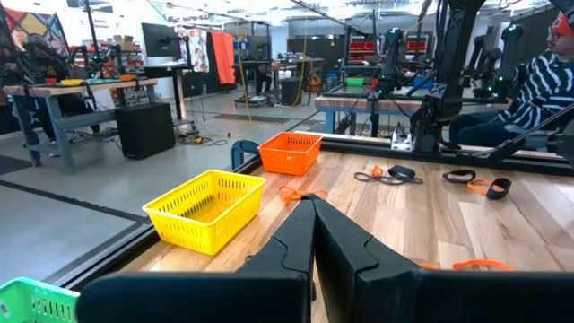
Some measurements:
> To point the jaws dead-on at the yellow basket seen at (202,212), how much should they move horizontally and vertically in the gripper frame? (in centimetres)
15.3 centimeters left; 18.0 centimeters down.
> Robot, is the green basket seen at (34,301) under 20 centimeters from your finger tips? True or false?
False.
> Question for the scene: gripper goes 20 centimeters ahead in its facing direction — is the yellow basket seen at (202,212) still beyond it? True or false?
True.
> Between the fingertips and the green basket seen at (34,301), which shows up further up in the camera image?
The fingertips.
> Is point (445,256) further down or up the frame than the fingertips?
Down.
